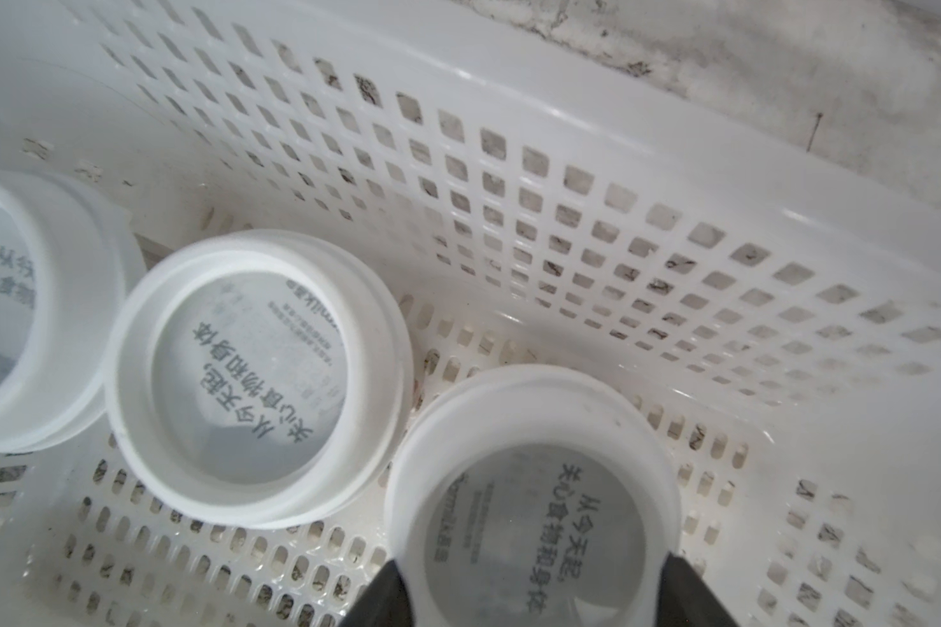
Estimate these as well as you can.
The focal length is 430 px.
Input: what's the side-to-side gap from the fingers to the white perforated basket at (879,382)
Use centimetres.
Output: 10.1 centimetres right
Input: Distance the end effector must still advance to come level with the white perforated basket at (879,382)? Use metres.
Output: 0.043 metres
